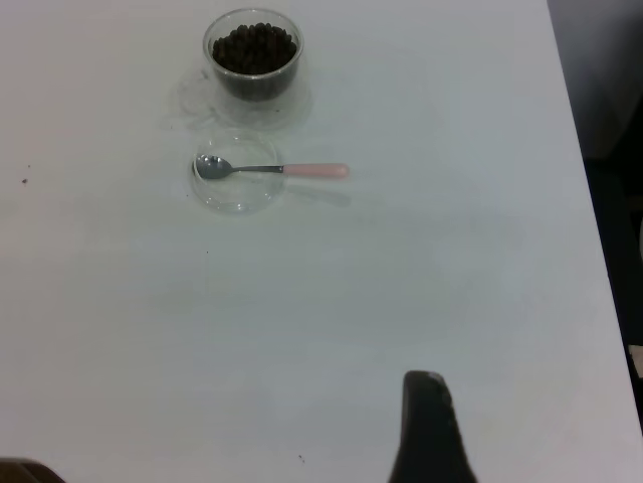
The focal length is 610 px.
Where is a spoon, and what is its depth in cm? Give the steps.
Position in the image: (211, 166)
Edges: (196, 167), (348, 167)
Size in the image = 348 - 196 = 152 px
Real size ≈ 13.8 cm
Depth = focal length · real size / size in the image = 610 · 13.8 / 152 = 55.4 cm
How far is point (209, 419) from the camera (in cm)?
45.3
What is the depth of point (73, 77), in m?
0.614
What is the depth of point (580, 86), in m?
1.083
